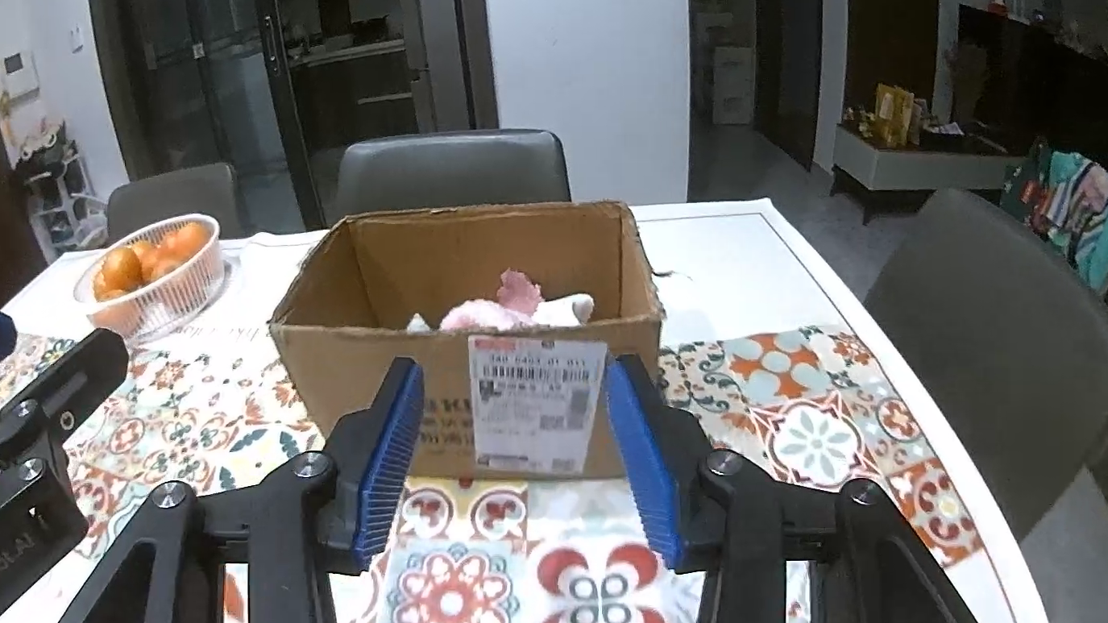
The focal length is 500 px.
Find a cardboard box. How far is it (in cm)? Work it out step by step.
Pixel: (379, 269)
Edge pixels: (461, 208), (473, 476)
Size in pixels = sqrt((473 - 461)**2 + (476 - 208)**2) = 268 px
Physical size ~ 20.1 cm
Depth = focal length * physical size / size in pixels = 500 * 20.1 / 268 = 37.5 cm
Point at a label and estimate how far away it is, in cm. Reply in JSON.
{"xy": [536, 389], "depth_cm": 27.2}
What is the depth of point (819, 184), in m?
2.381
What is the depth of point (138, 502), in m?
0.294
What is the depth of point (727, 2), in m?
3.043
